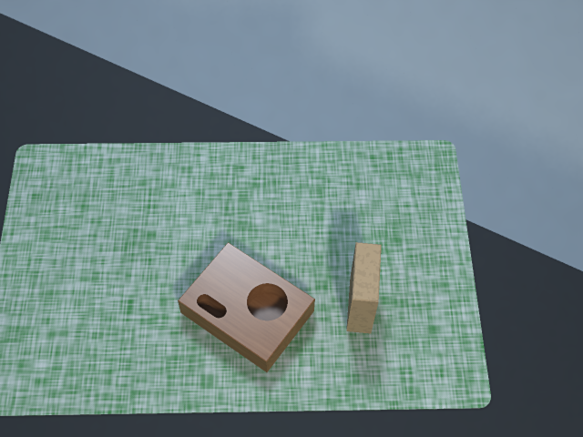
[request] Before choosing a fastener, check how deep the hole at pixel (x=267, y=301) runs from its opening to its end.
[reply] About 0.018 meters
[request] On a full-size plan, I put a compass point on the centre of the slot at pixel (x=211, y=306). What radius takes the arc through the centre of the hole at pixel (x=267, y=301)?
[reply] About 0.040 meters
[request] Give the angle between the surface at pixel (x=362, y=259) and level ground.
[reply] About 0°
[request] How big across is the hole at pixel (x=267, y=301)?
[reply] About 0.029 meters
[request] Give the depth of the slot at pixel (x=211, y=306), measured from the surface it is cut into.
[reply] About 0.018 meters
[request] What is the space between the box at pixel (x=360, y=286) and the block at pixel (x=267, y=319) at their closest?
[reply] About 0.025 meters
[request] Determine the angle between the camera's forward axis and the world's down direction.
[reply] About 30°
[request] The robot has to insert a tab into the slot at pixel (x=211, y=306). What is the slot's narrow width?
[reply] About 0.011 meters
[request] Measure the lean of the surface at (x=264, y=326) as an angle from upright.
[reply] About 90°
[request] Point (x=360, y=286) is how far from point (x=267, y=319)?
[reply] About 0.082 meters
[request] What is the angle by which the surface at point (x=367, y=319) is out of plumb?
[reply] About 0°
